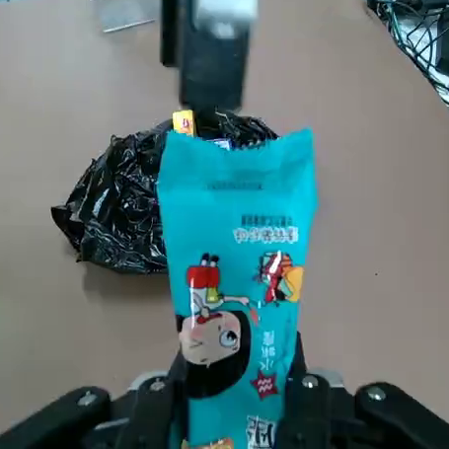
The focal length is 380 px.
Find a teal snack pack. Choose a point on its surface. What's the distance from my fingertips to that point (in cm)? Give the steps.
Where the fingertips would meet: at (245, 347), depth ≈ 15.6 cm
Teal snack pack: at (238, 207), depth ≈ 11.3 cm
Ahead = object depth - fingertip depth = 11.3 - 15.6 = -4.3 cm
Right of the fingertips ≈ 0.0 cm
Down from the fingertips ≈ -5.6 cm
Distance = √(ahead² + right² + down²) = √((-4.3)² + 0.0² + (-5.6)²) = 7.1 cm
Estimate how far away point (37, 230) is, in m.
0.632
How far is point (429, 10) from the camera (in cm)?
88.2
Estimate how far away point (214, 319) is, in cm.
11.4
